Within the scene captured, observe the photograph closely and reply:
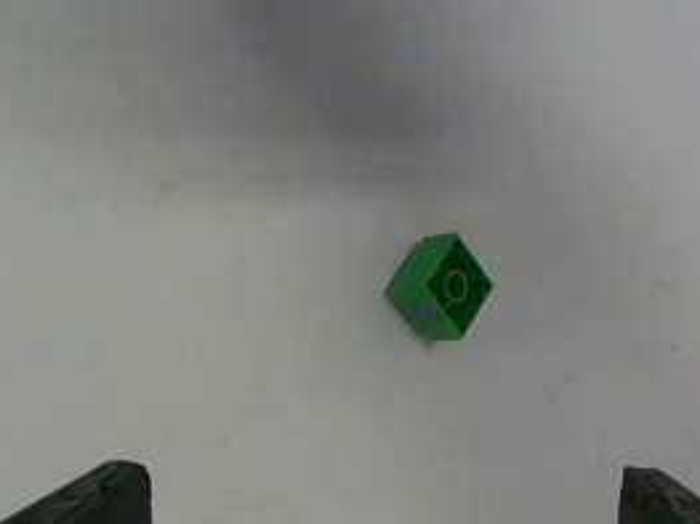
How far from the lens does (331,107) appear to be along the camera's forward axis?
0.420 metres

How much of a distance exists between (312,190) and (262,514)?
0.411ft

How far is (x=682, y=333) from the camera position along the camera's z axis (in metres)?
0.585

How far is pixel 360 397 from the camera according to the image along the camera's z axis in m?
0.417

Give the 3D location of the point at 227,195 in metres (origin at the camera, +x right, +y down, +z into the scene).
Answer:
(-0.043, -0.023, 0.383)

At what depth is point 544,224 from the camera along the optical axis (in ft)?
1.661

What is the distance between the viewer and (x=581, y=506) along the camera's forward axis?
50.9 centimetres

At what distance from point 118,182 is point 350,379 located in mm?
120

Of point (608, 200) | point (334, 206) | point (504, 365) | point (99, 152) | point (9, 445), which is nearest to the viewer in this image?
point (9, 445)

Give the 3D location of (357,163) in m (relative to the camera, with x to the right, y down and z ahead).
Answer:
(0.004, -0.039, 0.428)

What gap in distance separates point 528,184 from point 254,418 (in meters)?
0.194

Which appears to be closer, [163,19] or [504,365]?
[163,19]

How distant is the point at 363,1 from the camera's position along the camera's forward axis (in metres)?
0.438

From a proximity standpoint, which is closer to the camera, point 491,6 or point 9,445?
point 9,445

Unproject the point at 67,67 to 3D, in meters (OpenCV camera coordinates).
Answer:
(-0.089, -0.061, 0.346)

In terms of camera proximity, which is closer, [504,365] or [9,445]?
[9,445]

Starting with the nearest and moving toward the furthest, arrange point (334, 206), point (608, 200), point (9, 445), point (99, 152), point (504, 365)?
point (9, 445) → point (99, 152) → point (334, 206) → point (504, 365) → point (608, 200)

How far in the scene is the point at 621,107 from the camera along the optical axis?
0.561 meters

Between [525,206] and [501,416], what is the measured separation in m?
0.101

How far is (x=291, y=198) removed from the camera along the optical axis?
40.3 cm

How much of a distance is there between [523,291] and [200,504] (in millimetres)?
198

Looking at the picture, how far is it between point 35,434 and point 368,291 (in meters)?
0.150

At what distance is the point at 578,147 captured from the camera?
530mm
